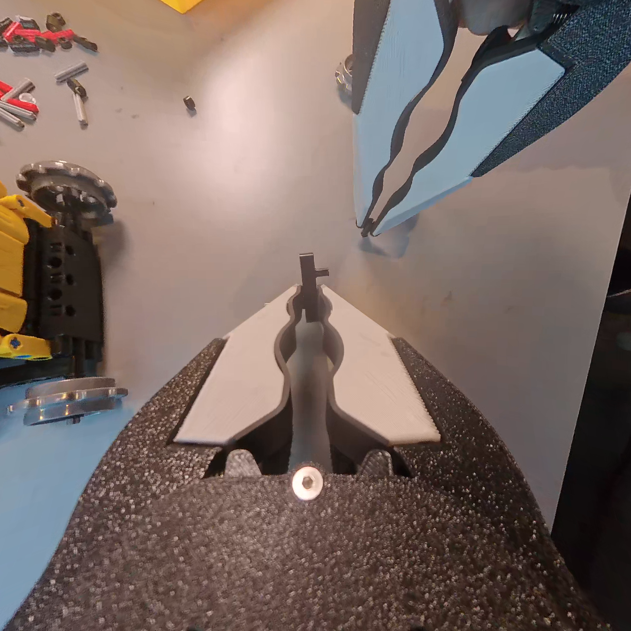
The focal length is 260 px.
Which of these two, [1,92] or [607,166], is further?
[607,166]

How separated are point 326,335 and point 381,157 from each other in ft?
0.309

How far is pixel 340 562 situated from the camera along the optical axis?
4.2 centimetres

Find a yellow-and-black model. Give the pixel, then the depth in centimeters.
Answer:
(34,273), 12.0 centimeters

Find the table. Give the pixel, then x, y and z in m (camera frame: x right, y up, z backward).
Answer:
[239, 171], at (-0.054, 0.102, -0.187)

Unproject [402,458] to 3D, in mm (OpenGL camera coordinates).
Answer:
(20, -33, -61)

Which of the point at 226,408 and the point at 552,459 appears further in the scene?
the point at 552,459

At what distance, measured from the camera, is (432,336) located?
0.171 metres

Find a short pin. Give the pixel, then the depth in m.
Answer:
[322,272], 0.150 m

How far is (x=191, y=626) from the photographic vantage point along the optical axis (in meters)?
0.037

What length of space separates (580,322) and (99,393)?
289 millimetres

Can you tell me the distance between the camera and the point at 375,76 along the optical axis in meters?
0.110

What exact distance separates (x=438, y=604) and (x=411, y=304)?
153 mm

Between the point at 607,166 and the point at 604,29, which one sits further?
the point at 607,166

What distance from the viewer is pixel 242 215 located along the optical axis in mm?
179

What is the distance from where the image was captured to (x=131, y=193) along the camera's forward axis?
6.83 inches

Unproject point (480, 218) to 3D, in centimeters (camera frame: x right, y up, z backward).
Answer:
(12.4, 7.3, -19.9)

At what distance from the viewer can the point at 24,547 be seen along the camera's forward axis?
0.400 ft

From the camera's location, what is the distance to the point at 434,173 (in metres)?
0.127

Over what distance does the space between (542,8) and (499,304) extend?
14.4 centimetres
